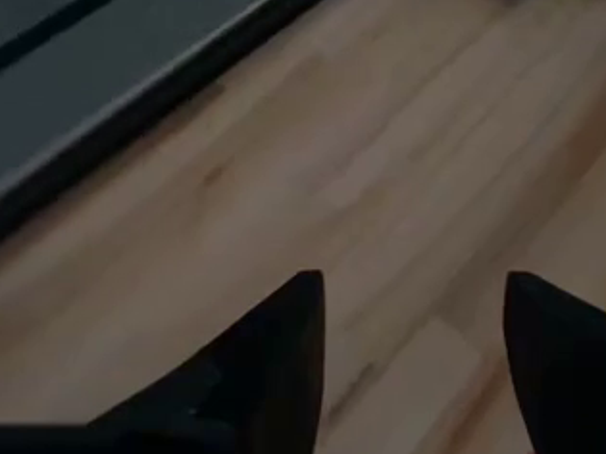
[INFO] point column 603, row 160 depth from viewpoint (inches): 19
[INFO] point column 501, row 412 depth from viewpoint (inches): 15
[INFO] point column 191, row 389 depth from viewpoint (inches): 3
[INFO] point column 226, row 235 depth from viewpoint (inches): 17
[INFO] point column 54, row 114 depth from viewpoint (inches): 62
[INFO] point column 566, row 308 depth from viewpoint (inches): 3
